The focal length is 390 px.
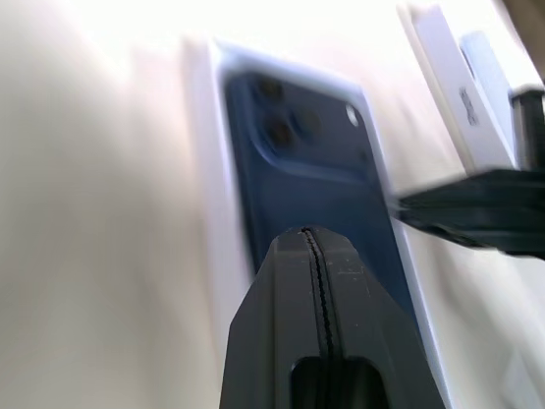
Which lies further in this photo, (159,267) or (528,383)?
(528,383)

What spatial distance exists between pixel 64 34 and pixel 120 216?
0.059 metres

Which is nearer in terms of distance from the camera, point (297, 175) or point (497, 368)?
point (297, 175)

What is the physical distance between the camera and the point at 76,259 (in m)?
0.100

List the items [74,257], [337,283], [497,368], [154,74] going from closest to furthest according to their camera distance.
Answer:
[337,283] → [74,257] → [154,74] → [497,368]

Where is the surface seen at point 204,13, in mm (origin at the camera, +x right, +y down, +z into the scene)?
(-28, -78, 157)

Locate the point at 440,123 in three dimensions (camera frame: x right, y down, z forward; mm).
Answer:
(122, -59, 280)

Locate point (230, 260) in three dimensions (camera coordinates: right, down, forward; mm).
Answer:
(-13, 18, 124)

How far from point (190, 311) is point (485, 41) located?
1.181 ft

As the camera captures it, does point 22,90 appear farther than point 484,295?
No

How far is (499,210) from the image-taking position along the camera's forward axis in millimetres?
157

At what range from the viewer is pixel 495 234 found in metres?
0.161

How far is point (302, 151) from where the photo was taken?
14.6cm

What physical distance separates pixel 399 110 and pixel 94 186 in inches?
7.73

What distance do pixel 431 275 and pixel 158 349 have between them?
15.6cm

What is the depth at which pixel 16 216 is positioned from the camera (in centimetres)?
9.5

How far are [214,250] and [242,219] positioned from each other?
0.013m

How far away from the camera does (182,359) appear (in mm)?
110

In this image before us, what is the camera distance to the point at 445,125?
284mm

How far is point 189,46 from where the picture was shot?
0.478ft

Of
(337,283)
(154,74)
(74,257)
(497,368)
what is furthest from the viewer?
(497,368)

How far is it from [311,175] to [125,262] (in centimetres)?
7.3

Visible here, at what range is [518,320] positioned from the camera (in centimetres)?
26.4
